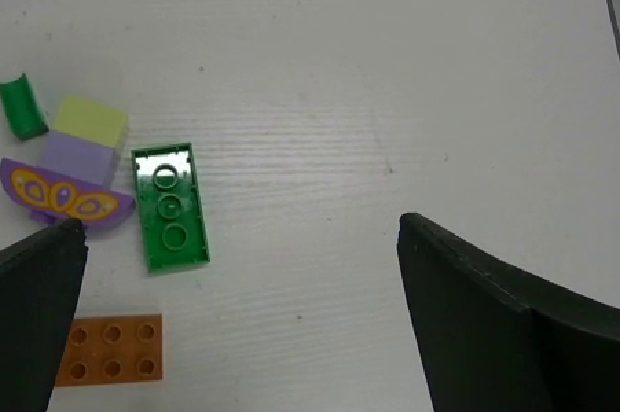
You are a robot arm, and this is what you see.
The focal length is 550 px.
1. What advance is still needed to bring the fingertips level with the green brick at x=167, y=188 in centimeters? Number only.
9.0
2. What advance is still needed to bring the fingertips level with the orange-brown brick at x=109, y=349 in centimeters? Number only.
1.7
3. How far to the side of the end effector does the orange-brown brick at x=109, y=349 lie in centimeters?
left by 6.8
4. left or right for the green brick at x=167, y=188
left
